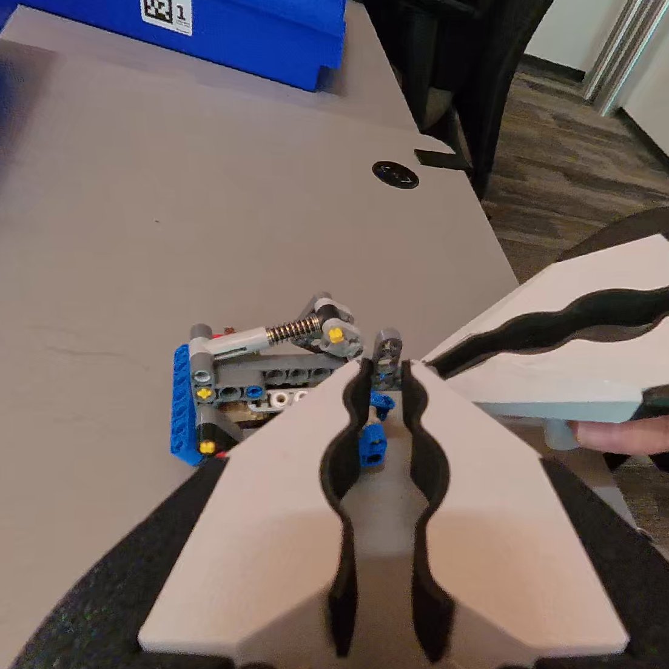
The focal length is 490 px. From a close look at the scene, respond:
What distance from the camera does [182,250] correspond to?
0.874ft

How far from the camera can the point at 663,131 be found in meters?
2.944

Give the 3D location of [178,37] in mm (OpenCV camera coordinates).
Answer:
(-131, -251, 499)

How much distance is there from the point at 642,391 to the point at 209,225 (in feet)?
0.755

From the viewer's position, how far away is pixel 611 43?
3.275 meters

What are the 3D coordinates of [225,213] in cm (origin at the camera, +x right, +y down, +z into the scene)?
(-5.8, -6.3, 29.6)

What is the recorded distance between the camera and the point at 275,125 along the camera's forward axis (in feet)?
1.266

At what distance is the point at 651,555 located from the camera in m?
0.066

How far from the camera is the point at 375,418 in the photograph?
190 millimetres

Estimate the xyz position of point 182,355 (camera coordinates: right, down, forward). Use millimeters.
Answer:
(-57, 10, 198)

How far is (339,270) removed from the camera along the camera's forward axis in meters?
0.282

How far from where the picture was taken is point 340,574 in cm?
6.8

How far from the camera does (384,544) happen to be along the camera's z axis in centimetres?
17.0
